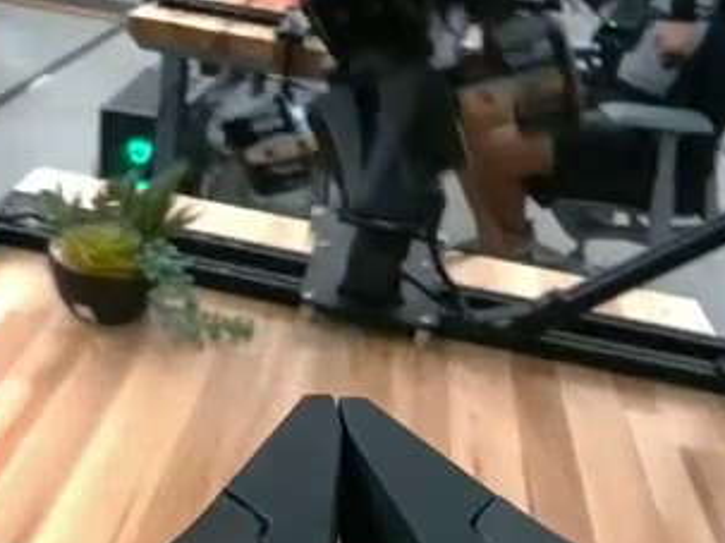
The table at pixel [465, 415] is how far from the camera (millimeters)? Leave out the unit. 632
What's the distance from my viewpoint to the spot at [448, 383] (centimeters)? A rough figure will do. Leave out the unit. 66
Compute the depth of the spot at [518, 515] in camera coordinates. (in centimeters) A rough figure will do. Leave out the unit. 7
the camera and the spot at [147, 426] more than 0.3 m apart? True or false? True.
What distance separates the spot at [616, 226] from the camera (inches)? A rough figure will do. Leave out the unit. 81
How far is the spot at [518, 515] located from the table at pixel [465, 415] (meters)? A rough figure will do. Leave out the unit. 0.57
